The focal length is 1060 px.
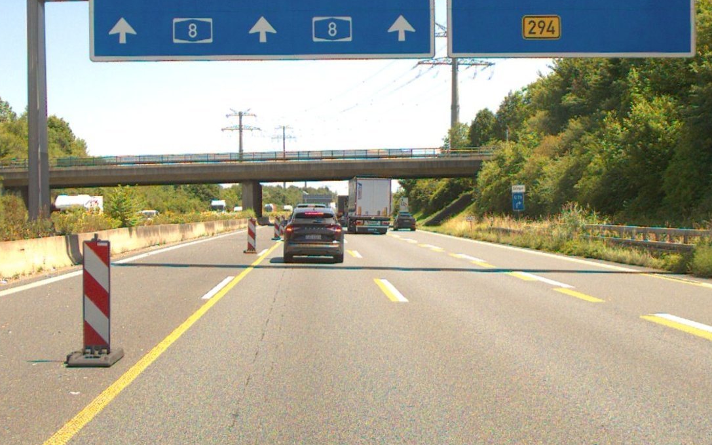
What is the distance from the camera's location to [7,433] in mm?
7245

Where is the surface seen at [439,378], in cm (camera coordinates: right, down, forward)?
(78, 138, 990)

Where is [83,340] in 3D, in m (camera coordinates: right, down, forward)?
(-2.77, 1.14, 10.70)

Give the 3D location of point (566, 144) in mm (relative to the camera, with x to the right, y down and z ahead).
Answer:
(14326, -5036, 72019)

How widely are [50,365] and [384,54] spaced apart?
19.4 m

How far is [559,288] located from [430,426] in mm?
14932

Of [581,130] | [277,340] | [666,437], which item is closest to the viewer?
[666,437]

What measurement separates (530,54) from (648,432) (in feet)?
72.3

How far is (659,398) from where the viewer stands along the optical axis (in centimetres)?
899

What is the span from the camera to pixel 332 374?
10.0m

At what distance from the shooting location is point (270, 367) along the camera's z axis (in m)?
10.4

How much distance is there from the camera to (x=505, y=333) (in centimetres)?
1381

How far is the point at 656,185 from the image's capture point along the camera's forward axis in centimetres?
4928

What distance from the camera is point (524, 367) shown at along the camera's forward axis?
10.6 meters

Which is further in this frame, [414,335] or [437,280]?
[437,280]

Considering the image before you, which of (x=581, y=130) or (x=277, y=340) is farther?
(x=581, y=130)

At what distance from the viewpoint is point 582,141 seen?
69.3 metres

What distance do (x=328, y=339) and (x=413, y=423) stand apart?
16.5 feet

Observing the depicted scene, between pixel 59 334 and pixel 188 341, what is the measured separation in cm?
189

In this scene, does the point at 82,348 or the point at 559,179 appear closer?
the point at 82,348

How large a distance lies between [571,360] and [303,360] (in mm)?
2892

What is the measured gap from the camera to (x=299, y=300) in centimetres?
1834

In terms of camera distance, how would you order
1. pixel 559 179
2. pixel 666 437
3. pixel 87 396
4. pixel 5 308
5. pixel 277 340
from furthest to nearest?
pixel 559 179, pixel 5 308, pixel 277 340, pixel 87 396, pixel 666 437
